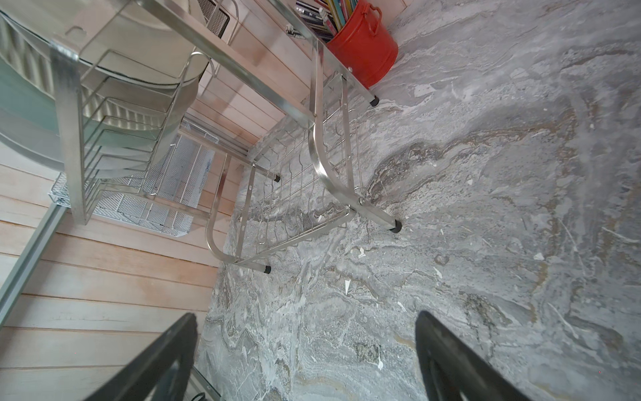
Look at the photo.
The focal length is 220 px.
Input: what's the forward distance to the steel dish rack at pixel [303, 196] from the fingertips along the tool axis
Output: About 0.375 m along the axis.
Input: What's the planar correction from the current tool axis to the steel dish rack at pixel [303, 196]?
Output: It's 0.002 m right and 0.133 m down in the gripper's frame.
